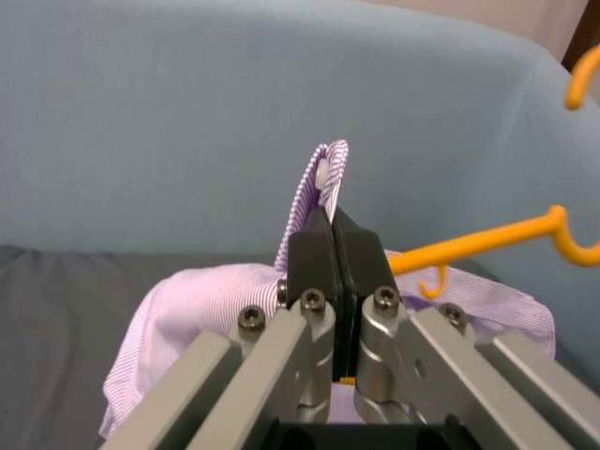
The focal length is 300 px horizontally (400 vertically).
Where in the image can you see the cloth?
(322,178)

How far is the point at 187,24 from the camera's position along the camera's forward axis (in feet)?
1.561

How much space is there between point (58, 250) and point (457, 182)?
83.4cm

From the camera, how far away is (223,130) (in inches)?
21.64

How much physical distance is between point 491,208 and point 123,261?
0.770 metres

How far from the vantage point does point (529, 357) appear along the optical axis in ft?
0.229

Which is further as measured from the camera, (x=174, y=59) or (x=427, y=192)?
(x=427, y=192)

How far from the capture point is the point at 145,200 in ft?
1.892

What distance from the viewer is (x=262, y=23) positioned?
492 millimetres

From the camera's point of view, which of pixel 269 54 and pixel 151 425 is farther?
pixel 269 54

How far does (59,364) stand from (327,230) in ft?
1.407

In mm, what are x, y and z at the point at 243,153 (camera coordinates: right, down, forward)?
(-102, -103, 573)

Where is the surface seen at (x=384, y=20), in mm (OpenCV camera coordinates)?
(154, -273, 533)

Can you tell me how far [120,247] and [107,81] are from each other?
244 mm

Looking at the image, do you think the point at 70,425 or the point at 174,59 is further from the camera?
the point at 174,59

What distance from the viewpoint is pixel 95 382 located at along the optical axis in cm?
37.2

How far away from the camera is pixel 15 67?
45.4cm

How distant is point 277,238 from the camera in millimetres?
660
